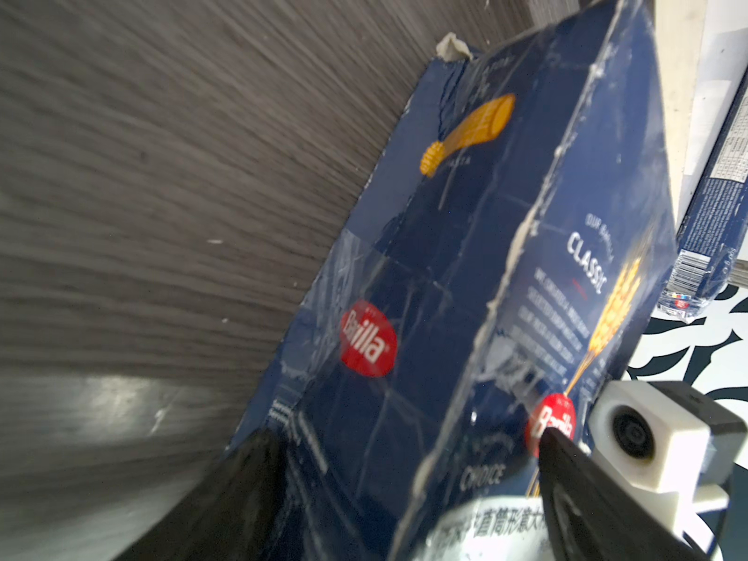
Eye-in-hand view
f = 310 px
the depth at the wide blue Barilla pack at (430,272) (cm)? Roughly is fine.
8 centimeters
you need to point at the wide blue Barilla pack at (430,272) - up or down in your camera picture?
up
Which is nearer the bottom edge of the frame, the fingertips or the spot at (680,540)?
the spot at (680,540)
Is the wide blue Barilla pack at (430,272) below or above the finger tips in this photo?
above
